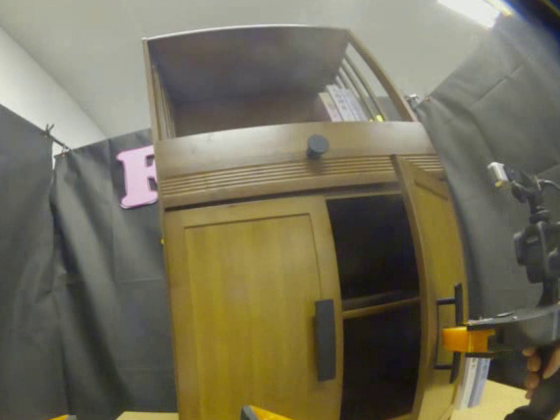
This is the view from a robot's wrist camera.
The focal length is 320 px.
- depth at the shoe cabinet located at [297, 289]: 46.3 cm
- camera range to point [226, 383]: 39.8 cm
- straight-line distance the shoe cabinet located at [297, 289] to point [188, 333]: 17.8 cm
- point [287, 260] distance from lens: 47.0 cm
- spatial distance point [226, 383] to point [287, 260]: 22.8 cm
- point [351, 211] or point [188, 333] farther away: point [351, 211]
